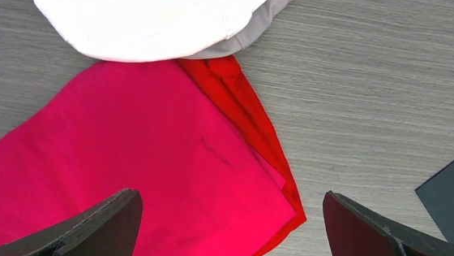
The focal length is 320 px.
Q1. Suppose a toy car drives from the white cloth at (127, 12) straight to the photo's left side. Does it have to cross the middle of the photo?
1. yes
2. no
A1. 2

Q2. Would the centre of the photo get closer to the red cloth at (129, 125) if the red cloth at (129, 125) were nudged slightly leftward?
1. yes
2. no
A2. 2

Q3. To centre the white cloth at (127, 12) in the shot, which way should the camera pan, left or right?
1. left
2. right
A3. 1

